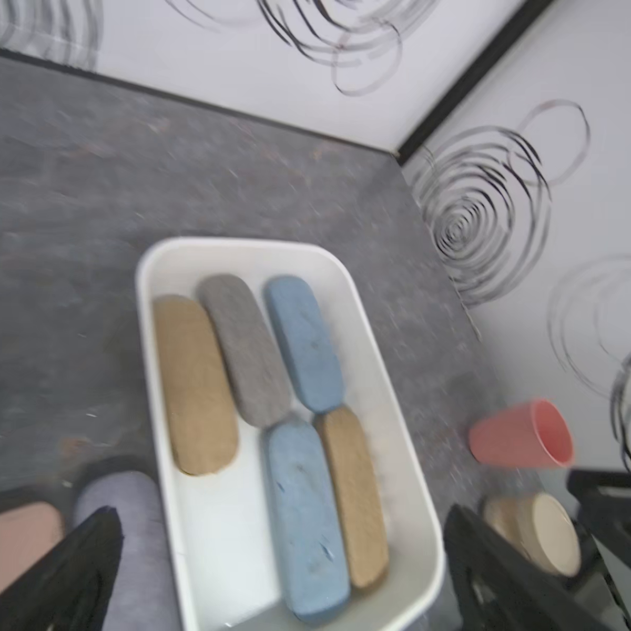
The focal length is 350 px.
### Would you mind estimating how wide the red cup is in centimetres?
approximately 7.9 cm

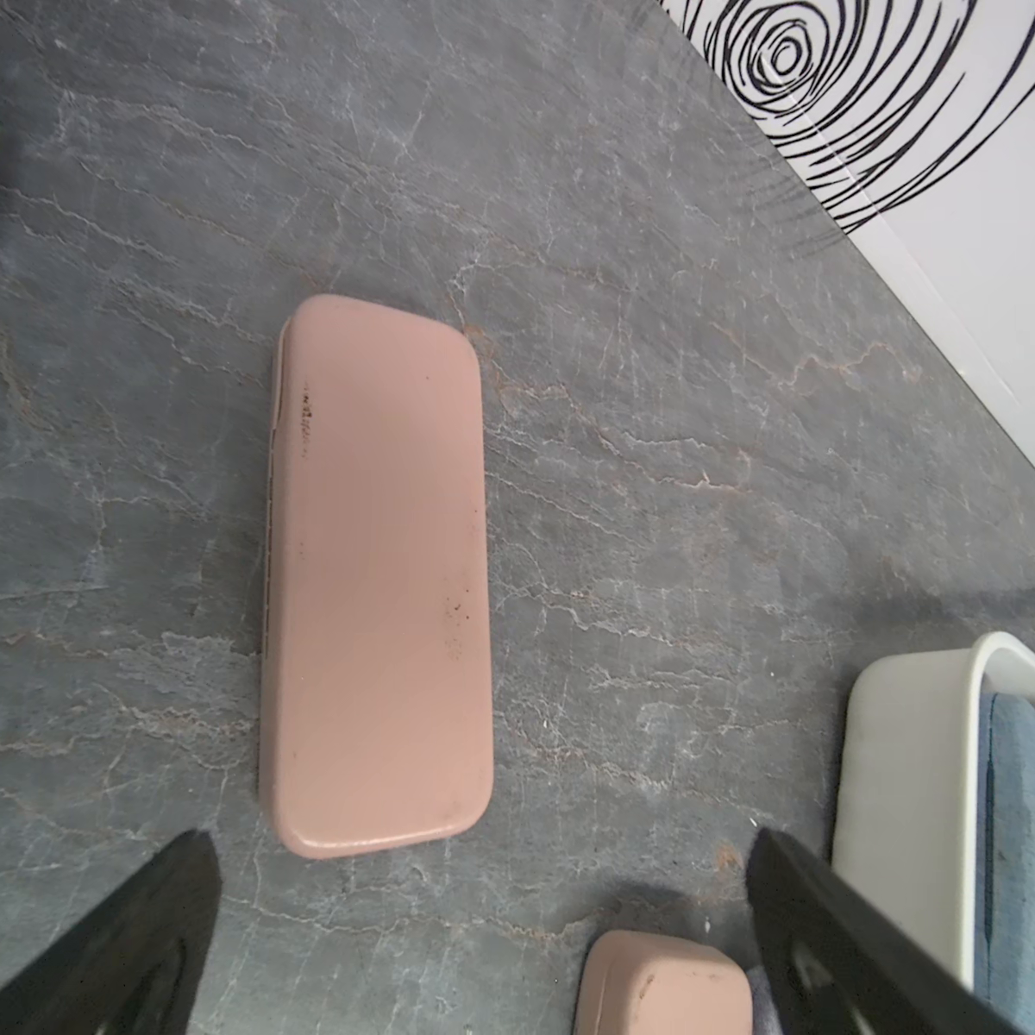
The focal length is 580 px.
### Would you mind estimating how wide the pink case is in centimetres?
approximately 7.0 cm

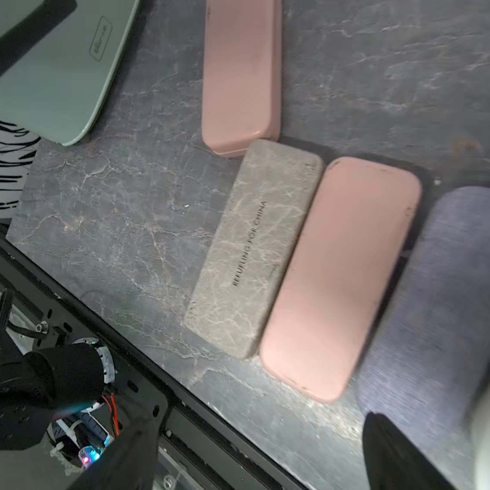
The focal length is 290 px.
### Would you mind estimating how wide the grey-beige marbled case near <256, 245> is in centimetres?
approximately 6.5 cm

